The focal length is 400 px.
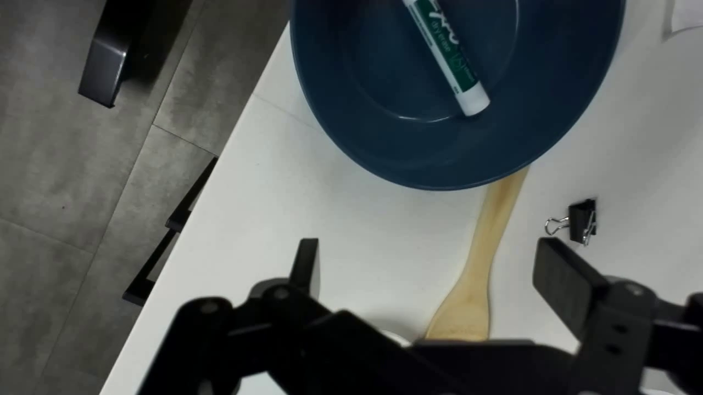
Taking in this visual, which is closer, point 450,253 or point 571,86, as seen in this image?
point 571,86

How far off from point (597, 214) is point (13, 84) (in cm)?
127.4

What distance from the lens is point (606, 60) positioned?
0.21 m

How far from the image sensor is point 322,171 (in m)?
0.30

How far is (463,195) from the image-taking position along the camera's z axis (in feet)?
1.06

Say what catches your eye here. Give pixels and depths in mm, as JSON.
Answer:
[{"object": "counter", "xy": [378, 230], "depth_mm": 327}, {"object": "blue bowl", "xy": [560, 105], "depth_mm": 236}, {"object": "clip", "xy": [582, 219], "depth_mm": 333}, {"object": "marker", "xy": [447, 55], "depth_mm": 255}, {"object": "spoon", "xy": [486, 247], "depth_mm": 344}]

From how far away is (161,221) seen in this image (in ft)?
3.89

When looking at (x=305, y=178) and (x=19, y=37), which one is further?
(x=19, y=37)

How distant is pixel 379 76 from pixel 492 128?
0.08 m

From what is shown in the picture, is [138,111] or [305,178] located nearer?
[305,178]

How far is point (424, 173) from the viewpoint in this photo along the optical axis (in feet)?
0.81

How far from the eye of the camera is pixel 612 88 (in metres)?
0.30

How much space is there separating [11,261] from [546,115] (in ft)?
4.86

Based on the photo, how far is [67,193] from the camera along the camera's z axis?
112.2 cm

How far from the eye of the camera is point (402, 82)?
0.28 metres

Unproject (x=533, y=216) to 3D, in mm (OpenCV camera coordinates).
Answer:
(149, 14, 338)

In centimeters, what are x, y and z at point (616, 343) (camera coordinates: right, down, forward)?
(5.6, 3.1, 8.6)

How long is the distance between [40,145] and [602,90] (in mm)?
1269
